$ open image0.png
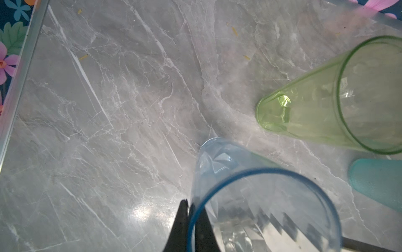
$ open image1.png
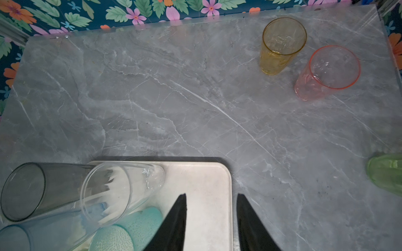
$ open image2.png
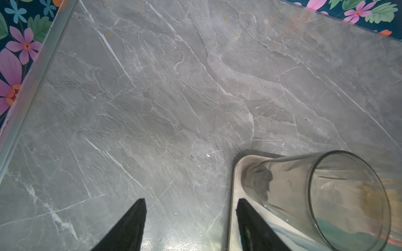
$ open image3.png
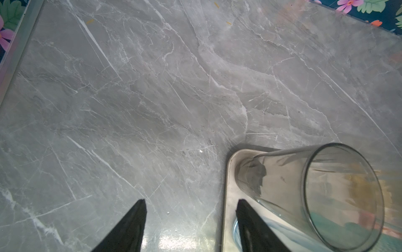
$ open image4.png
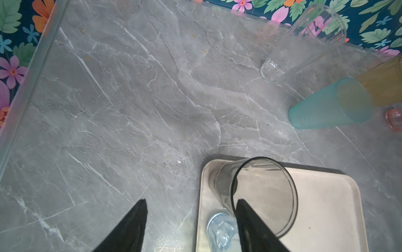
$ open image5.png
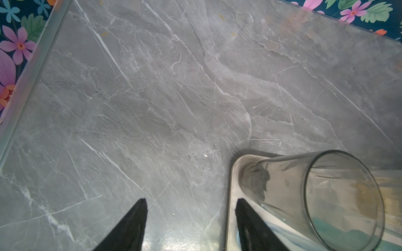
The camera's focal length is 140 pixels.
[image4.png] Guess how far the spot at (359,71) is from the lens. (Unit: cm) ~43.4cm
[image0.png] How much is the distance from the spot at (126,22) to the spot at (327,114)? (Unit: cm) ~28.7cm
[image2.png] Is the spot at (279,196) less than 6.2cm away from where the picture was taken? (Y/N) N
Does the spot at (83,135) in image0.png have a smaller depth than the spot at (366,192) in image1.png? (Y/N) Y
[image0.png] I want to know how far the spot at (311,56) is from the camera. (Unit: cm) ~25.0cm
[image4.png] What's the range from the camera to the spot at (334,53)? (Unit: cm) ~43.4cm
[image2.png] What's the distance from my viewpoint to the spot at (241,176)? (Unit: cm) ~25.1cm
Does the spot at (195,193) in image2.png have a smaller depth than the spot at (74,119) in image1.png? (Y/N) Y
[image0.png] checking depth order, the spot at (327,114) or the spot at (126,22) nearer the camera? The spot at (327,114)
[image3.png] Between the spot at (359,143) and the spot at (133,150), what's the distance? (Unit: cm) ~48.0cm
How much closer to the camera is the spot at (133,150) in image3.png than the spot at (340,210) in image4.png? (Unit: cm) 9.7cm
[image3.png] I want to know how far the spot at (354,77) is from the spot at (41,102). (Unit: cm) ~65.1cm
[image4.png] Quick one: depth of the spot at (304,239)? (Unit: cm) ~29.8cm
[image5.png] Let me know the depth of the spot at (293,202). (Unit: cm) ~12.8cm
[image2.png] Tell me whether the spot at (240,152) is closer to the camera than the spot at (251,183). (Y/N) N
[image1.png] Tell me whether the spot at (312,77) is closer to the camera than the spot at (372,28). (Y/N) Y
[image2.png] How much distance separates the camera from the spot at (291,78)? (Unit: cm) ~32.0cm
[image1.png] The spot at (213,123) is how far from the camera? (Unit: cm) ~35.5cm
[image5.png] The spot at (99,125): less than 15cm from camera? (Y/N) N
